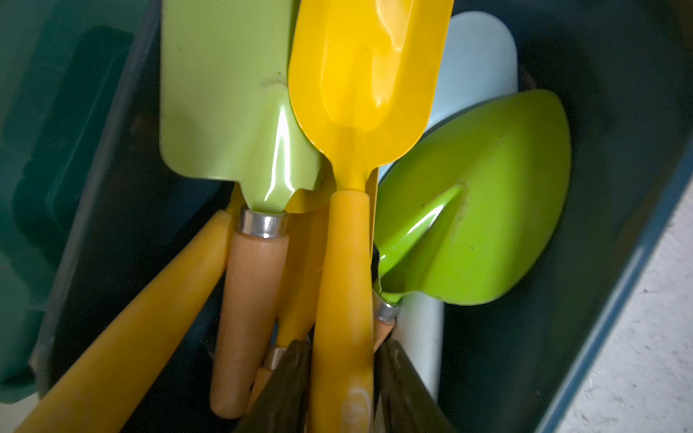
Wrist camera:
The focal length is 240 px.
Q: How far into the scene is the point at [553, 309], counting from the camera?
1. 41 mm 2. 82 mm
A: 2.
Q: What's farther from the viewpoint: the point at [174, 167] or the point at [469, 56]?
1. the point at [174, 167] 2. the point at [469, 56]
A: 2.
Q: Say how far the point at [553, 309] is from the point at [131, 60].
1. 75 mm 2. 332 mm 3. 158 mm 4. 36 mm
A: 3.
Q: What depth does the camera see the point at [544, 326] at?
1. 47 mm 2. 82 mm
A: 2.
Q: From this vantage point, how far off is the point at [365, 128]?
1. 223 mm 2. 104 mm
A: 2.
Q: Give an estimate of the distance between the point at [544, 326] and the point at [469, 56].
1. 235 mm 2. 111 mm
A: 2.
Q: How far back from the lens is the point at [497, 336]?
1. 205 mm 2. 48 mm 3. 99 mm
A: 3.
Q: From where this photo was taken, how far away is the point at [131, 60]?
1. 50 mm 2. 77 mm
A: 2.
